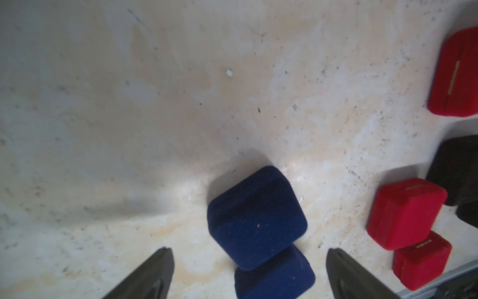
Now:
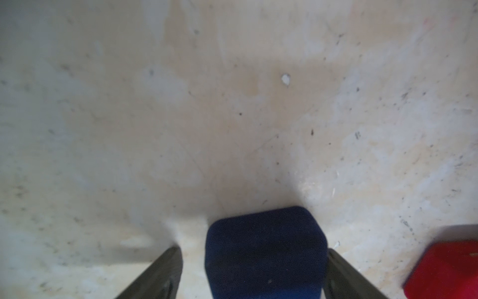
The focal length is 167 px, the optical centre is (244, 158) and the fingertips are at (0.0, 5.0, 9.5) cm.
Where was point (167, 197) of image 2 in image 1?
[156, 178]
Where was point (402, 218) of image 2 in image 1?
[349, 169]
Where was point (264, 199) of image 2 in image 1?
[233, 169]
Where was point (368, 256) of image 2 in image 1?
[329, 205]
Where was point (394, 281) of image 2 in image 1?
[357, 224]
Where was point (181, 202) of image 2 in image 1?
[168, 181]
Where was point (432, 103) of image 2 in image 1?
[346, 74]
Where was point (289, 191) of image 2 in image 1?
[251, 159]
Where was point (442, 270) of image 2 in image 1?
[386, 205]
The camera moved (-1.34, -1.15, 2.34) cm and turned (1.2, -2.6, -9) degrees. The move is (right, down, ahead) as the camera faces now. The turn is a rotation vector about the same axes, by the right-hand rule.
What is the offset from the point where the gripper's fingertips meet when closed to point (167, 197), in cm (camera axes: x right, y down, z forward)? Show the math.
Same point in image 1: (156, 178)
Lens distortion: small
Without the rotation = (156, 178) rotated by (-1.2, 2.6, 9) degrees = (163, 168)
Disparity in y = 168 - 197 = -29 px
Pixels from centre = 168 - 158 = 10 px
Depth = (focal length * move down - pixels from centre * move ahead) / disparity = (167 * (-1.15) - 10 * 2.34) / (-29) = (-192.05 - 23.4) / (-29) = -215.45 / (-29) = 7.4 cm
Right of the camera = (x - centre x) * depth / focal length = (167 - 244) * 7.4 / 167 = -3.4 cm
Down from the camera = (y - centre y) * depth / focal length = (197 - 158) * 7.4 / 167 = 1.7 cm
From the fingertips = (right, down, depth) - fingertips = (-3.4, 1.7, 7.4) - (0.0, 5.0, 9.5) = (-3.4, -3.3, -2.1) cm
Between the fingers? no
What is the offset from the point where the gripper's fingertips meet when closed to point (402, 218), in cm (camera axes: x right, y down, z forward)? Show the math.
Same point in image 1: (349, 169)
Lens distortion: small
Without the rotation = (349, 169) rotated by (-1.2, 2.6, 9) degrees = (357, 190)
Disparity in x = 357 - 402 = -45 px
Pixels from centre = 357 - 244 = 113 px
Depth = (focal length * move right - pixels from centre * move ahead) / disparity = (167 * (-1.34) - 113 * 2.34) / (-45) = (-223.78 - 264.42) / (-45) = -488.2 / (-45) = 10.8 cm
Right of the camera ≈ 10.2 cm
Down from the camera ≈ 3.6 cm
From the fingertips = (right, down, depth) - fingertips = (10.2, 3.6, 10.8) - (0.0, 5.0, 9.5) = (10.2, -1.4, 1.3) cm
Between the fingers? no
